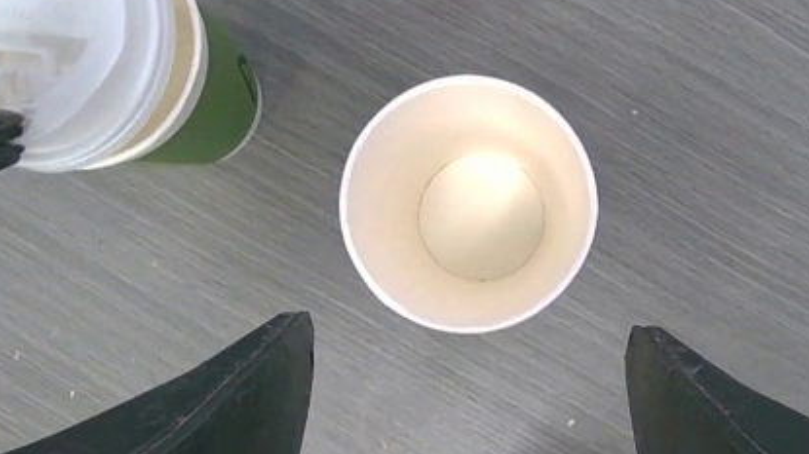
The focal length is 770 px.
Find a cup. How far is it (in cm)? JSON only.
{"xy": [466, 191], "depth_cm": 36.8}
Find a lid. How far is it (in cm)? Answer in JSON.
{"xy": [12, 16], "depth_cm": 24.2}
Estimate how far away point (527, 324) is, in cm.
36.9
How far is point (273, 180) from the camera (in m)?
0.376
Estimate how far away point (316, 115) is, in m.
0.375
